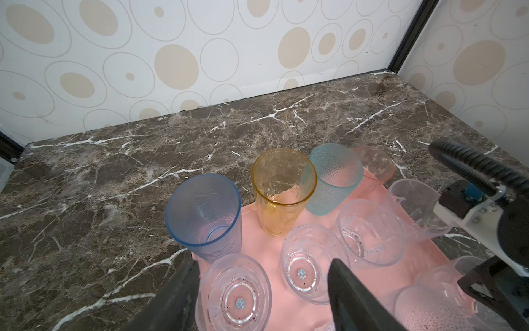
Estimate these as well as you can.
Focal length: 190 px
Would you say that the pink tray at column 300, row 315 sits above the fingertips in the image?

no

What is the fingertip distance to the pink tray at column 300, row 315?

233 millimetres

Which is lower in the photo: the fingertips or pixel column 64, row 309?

pixel column 64, row 309

